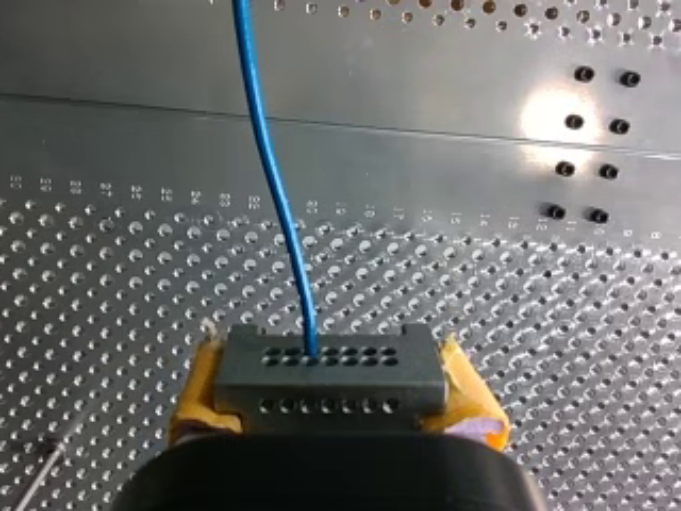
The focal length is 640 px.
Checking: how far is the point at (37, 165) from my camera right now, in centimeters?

Looks like 42.5 cm.

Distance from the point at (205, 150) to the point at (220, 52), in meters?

approx 0.063 m

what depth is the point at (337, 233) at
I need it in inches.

Depth: 17.5 in.

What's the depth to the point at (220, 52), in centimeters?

41.0 cm, roughly.

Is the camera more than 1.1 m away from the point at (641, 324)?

nope

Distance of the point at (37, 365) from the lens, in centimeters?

Around 46.7 cm.

